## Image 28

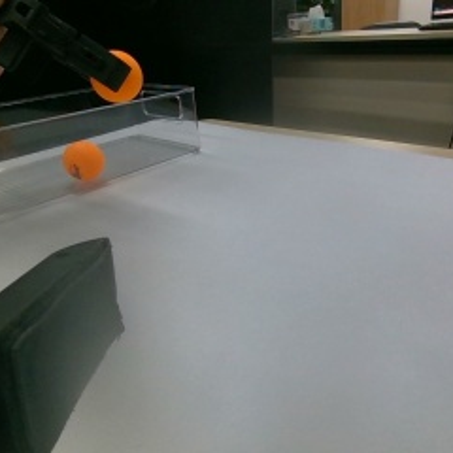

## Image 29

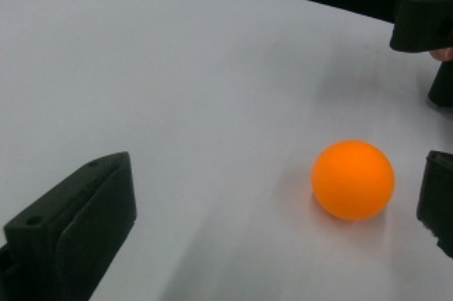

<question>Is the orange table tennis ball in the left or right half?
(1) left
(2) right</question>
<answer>2</answer>
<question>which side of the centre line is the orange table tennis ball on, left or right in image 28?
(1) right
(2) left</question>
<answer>2</answer>
